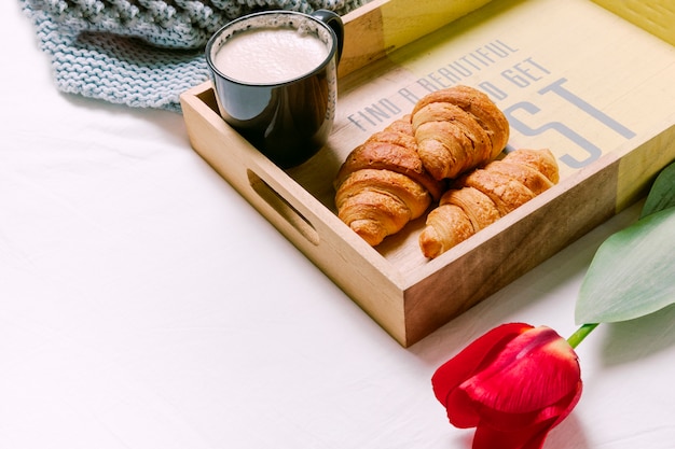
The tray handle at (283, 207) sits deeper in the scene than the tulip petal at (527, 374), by 16 centimeters.
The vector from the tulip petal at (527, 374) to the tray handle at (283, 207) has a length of 24 centimeters.
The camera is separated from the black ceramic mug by 92 centimeters.
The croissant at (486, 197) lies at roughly 89 centimeters from the camera.
